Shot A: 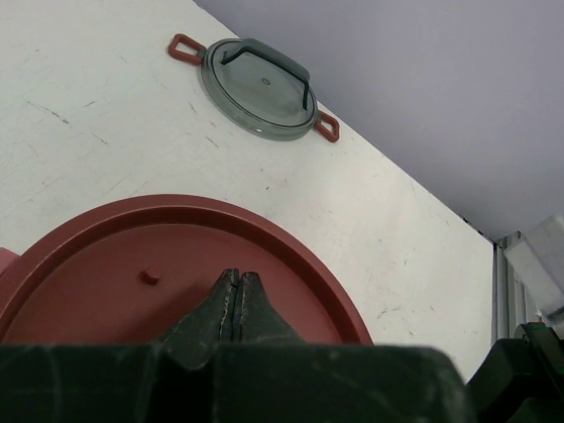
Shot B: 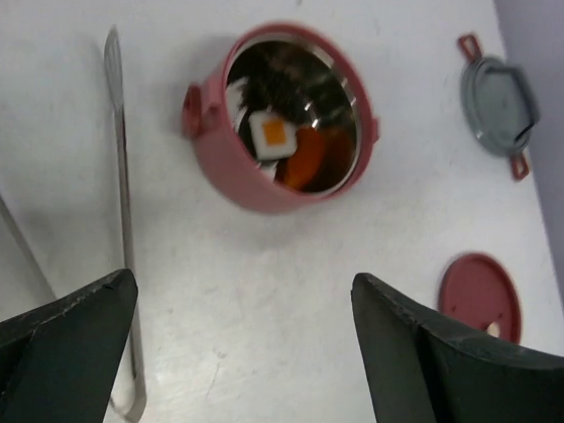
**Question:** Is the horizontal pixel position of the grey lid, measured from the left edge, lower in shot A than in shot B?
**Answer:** Yes.

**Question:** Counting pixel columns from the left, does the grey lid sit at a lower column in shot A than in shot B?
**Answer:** Yes.

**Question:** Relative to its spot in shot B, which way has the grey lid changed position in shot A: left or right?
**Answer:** Left.

